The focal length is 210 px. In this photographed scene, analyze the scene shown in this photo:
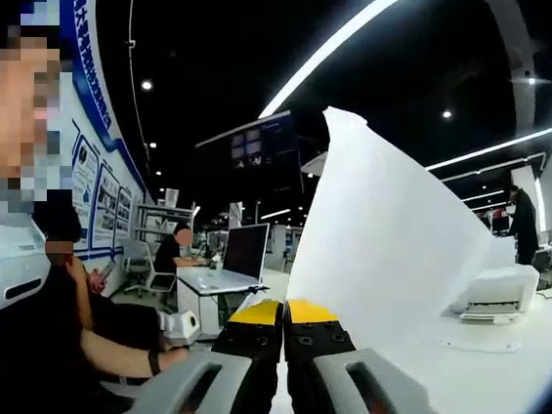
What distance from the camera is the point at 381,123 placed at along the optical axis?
2759 millimetres

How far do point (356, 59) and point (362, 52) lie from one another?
12.9 centimetres

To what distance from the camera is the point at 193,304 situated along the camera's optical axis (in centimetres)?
163.5

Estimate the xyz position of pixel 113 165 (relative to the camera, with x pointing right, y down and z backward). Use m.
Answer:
(-2.414, -0.618, -2.318)

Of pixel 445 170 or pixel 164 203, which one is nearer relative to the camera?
pixel 445 170

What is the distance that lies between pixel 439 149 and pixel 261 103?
346.8 centimetres

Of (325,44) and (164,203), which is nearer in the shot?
(325,44)

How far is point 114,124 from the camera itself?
1.993 meters

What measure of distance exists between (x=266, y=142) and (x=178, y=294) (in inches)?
64.23

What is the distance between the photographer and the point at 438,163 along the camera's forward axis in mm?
3143

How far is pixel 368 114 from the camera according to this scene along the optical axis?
2.618 metres

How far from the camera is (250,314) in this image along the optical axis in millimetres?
122

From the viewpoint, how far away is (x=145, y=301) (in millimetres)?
2587

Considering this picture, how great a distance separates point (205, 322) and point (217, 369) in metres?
2.048

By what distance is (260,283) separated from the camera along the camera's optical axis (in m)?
0.755

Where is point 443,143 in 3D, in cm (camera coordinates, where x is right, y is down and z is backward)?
(313.2, -122.0, -279.5)

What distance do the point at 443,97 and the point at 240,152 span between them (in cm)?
293.1

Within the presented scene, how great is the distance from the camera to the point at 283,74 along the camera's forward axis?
207.8 cm

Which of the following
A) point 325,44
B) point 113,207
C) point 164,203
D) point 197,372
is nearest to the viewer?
point 197,372

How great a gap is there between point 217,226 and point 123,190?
2945 mm

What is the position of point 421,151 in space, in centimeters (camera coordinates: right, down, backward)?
(288.5, -111.0, -325.0)

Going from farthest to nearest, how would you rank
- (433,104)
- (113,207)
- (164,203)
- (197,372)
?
(164,203), (113,207), (433,104), (197,372)

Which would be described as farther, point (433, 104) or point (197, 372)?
point (433, 104)
